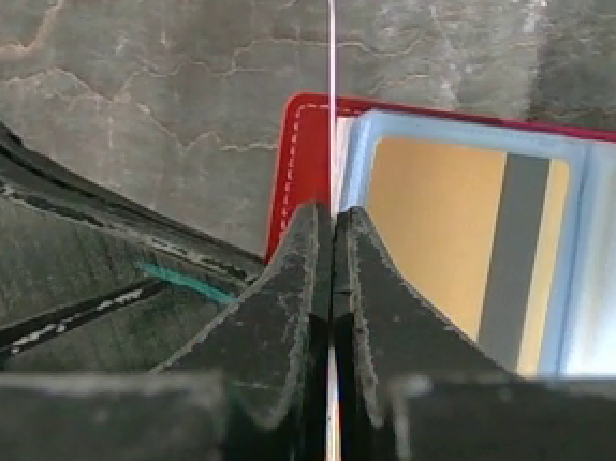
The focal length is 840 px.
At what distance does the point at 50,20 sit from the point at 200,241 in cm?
17.6

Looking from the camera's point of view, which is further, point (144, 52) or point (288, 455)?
point (144, 52)

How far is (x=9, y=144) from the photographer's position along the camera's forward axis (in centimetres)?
19.7

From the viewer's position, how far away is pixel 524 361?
22.0 centimetres

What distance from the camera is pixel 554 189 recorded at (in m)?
0.213

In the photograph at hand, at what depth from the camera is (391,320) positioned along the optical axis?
9.7 centimetres

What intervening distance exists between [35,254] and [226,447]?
15.7 centimetres

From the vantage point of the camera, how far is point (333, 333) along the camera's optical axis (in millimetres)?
96

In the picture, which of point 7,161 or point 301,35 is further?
point 301,35

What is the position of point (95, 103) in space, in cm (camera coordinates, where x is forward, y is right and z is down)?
(31.9, -8.0, -4.8)

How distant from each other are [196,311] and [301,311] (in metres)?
0.101

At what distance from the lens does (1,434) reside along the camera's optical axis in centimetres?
3.5

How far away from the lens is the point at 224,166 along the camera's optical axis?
289mm

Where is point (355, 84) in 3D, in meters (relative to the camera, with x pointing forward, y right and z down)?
(0.262, 0.015, -0.046)

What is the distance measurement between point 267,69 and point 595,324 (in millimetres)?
132

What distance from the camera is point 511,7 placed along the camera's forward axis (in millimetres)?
235

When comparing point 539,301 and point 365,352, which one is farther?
point 539,301

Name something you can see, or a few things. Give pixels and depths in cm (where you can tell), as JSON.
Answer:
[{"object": "red card holder", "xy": [308, 149]}, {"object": "tan card", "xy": [466, 234], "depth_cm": 21.4}]
